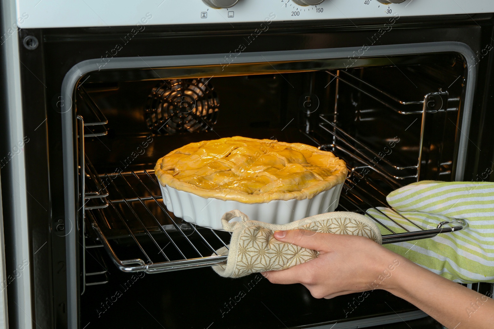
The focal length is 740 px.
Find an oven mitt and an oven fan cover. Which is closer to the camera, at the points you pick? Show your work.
Oven mitt: pixel (279, 253), depth ≈ 96.2 cm
Oven fan cover: pixel (182, 106), depth ≈ 130.9 cm
Depths: 96.2 < 130.9
Closer to the camera: oven mitt
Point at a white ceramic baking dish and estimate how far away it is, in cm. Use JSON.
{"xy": [253, 210], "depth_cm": 106.1}
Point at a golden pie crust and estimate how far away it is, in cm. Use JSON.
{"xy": [251, 170], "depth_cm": 112.9}
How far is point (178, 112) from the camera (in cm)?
130.8
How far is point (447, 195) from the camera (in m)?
1.060
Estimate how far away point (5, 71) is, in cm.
89.9
